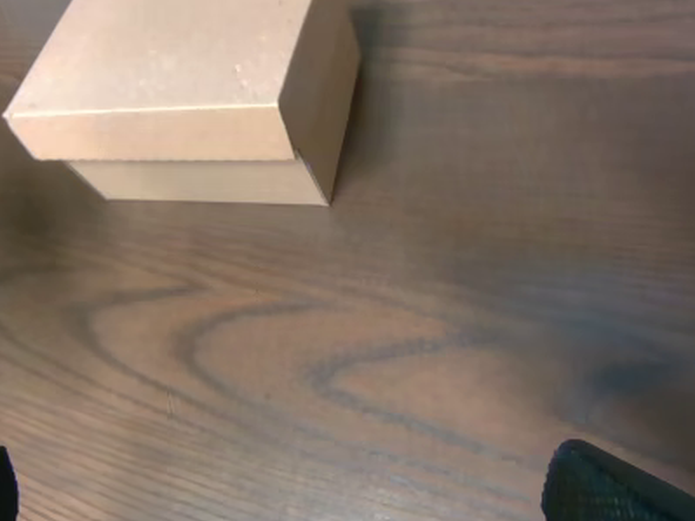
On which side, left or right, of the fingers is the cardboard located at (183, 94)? Left
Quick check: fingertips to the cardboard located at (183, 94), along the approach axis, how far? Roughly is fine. 0.26 m
